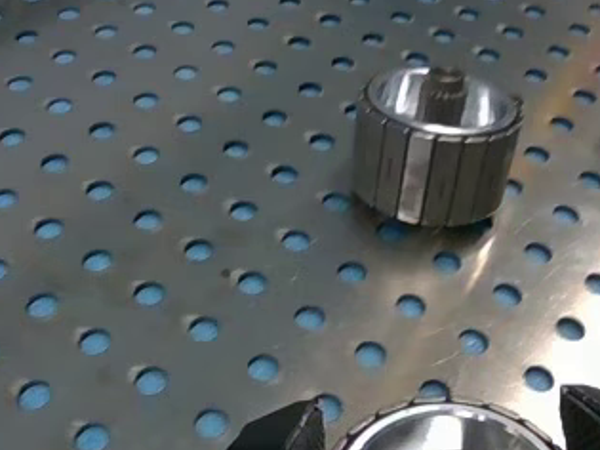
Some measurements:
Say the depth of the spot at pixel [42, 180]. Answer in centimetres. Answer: Estimated at 18.6 centimetres.
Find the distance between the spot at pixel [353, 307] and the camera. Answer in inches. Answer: Close to 6.3 inches.
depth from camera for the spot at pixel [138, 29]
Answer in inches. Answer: About 9.2 inches from the camera.
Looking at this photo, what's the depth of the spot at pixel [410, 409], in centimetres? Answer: About 11.4 centimetres.
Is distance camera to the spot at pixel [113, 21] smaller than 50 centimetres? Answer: yes
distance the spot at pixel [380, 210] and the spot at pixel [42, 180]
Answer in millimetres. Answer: The distance is about 80 millimetres.
